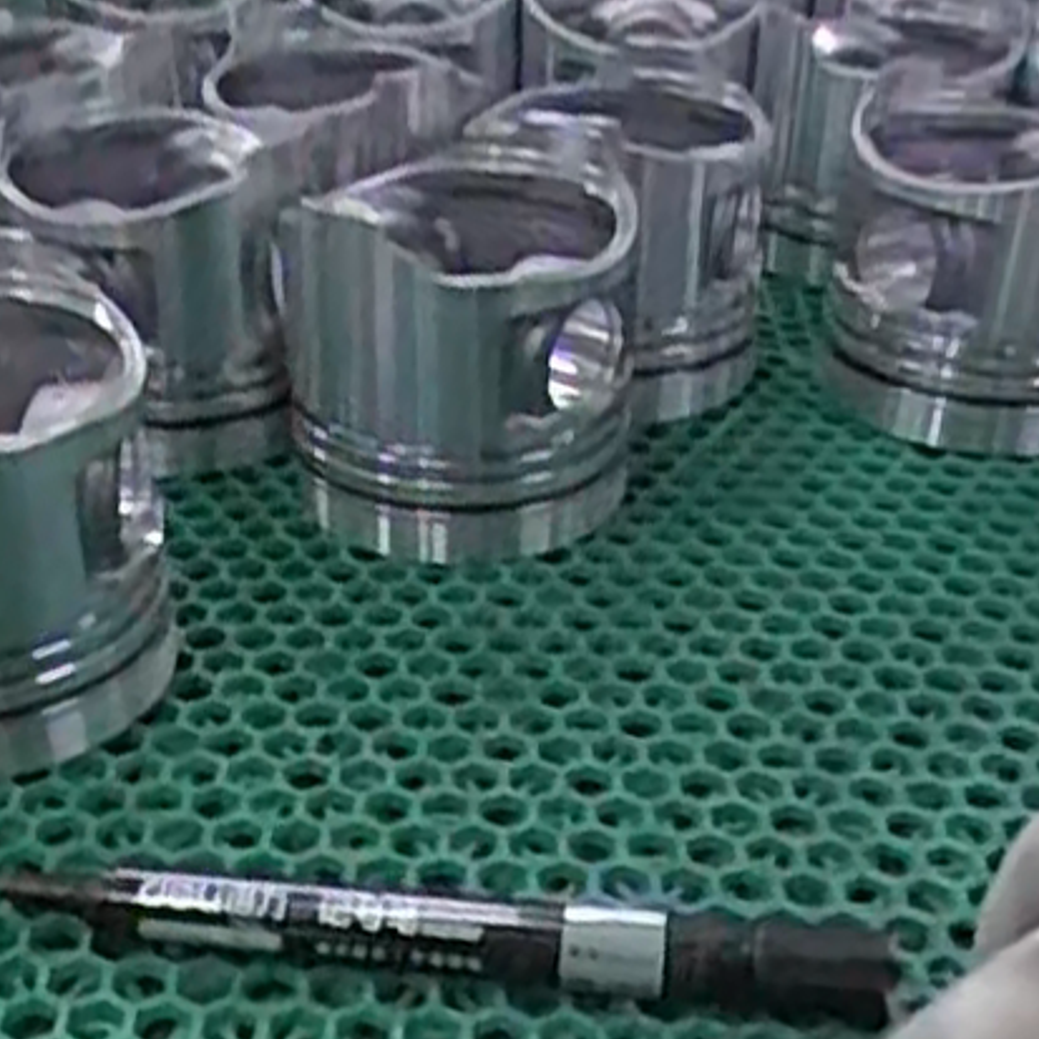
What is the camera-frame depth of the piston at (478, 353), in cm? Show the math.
Opposite edges: (465, 138), (465, 563)
True size parallel to the image plane ~ 11.5 cm
Size in pixels = 563 - 138 = 425 px
Focal length ~ 1700 px
Distance from the camera = focal length * true size / size in pixels = 1700 * 11.5 / 425 = 46.0 cm
